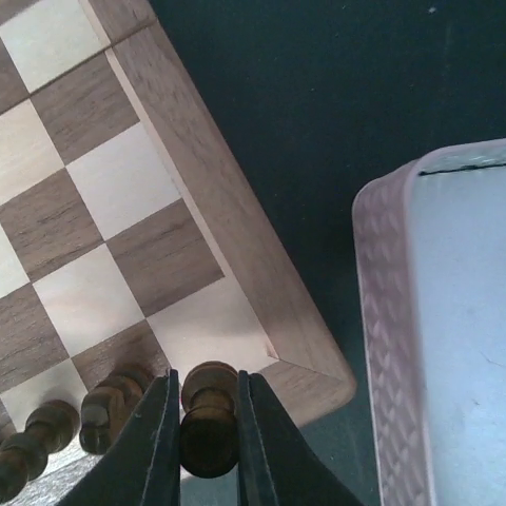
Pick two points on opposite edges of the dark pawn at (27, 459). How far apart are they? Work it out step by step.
True size ≈ 1.4 cm
Endpoints: (6, 439), (41, 472)
Size in pixels = √((41 - 6)² + (472 - 439)²) = 48 px
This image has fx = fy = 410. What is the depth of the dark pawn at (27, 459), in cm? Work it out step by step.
Depth = focal length × true size / size in pixels = 410 × 1.4 / 48 = 12.0 cm
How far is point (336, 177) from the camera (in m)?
0.158
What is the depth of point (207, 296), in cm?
13.8
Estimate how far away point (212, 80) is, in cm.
16.3
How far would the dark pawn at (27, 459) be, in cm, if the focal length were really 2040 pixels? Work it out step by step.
Depth = focal length × true size / size in pixels = 2040 × 1.4 / 48 = 59.5 cm
